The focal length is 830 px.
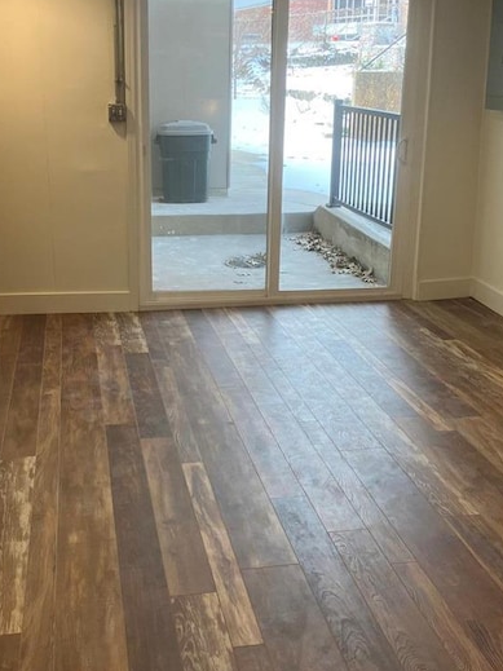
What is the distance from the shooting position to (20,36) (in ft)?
15.5

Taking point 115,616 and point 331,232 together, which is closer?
point 115,616

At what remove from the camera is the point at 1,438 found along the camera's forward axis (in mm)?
3467

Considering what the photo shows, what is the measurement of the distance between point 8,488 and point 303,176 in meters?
3.18

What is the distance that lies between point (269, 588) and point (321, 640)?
0.27m

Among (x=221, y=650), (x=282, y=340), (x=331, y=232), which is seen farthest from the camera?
(x=331, y=232)

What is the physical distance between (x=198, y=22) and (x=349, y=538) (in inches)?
135

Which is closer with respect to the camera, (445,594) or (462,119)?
(445,594)

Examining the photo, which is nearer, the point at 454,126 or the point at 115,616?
the point at 115,616

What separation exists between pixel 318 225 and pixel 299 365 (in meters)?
1.77

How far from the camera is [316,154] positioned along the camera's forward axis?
5511 mm

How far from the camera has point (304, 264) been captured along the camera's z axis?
18.8 ft

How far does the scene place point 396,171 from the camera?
5500mm

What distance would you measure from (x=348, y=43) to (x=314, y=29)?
0.80ft

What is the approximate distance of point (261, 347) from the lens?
4632 mm

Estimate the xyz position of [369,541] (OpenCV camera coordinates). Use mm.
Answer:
(385, 673, 2725)

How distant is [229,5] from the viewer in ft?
16.3

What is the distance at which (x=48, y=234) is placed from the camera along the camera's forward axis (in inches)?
200

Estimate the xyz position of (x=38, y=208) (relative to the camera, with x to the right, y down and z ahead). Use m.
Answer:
(-1.31, -0.78, 5.03)

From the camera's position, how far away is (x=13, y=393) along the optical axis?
3.93m

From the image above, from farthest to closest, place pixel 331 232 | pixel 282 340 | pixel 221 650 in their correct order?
1. pixel 331 232
2. pixel 282 340
3. pixel 221 650

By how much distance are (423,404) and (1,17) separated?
3.20 metres

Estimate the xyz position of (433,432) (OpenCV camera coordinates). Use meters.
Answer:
(0.78, 0.41, 3.56)
